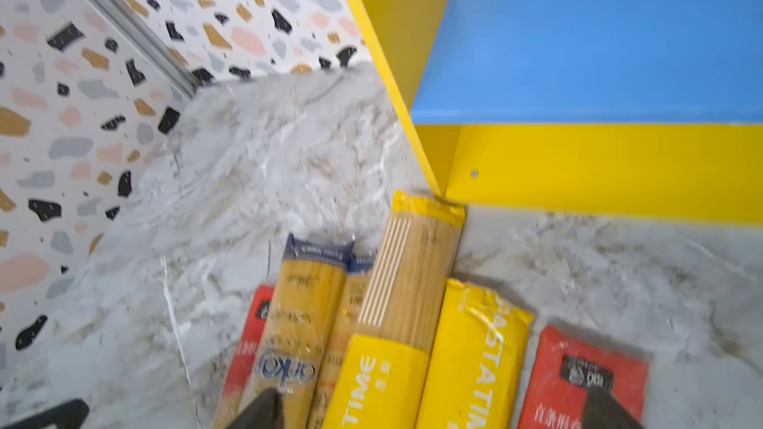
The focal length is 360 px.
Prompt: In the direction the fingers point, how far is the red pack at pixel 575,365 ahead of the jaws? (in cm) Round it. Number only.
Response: 14

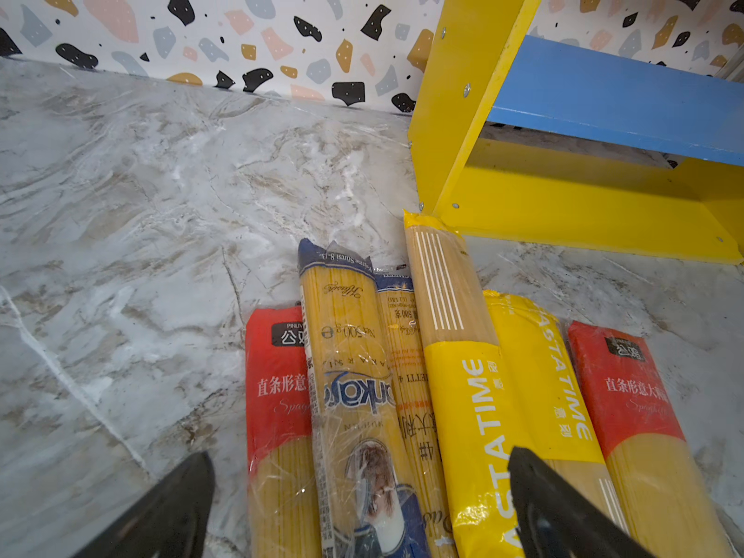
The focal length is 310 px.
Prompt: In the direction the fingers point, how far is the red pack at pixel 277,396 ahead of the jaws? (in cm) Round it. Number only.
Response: 11

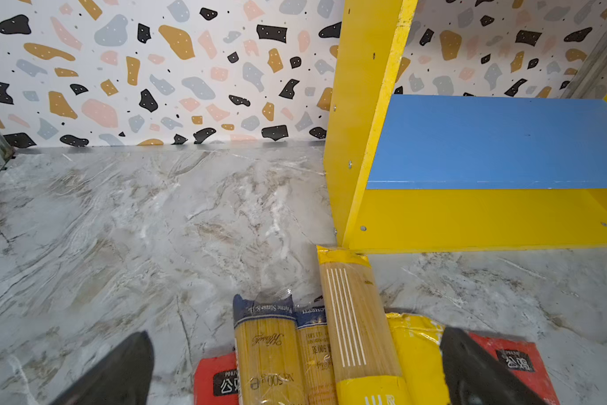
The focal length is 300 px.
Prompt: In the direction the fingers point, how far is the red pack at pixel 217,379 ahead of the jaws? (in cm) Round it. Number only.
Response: 13

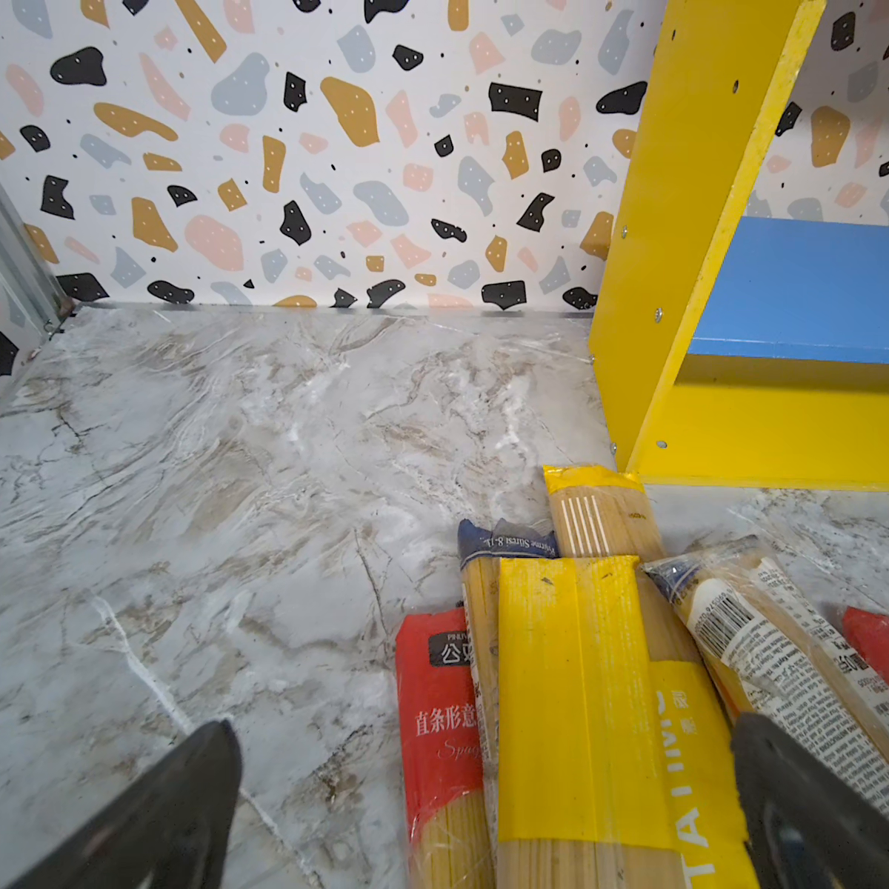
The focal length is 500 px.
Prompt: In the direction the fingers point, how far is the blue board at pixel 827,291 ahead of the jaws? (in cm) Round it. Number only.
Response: 35

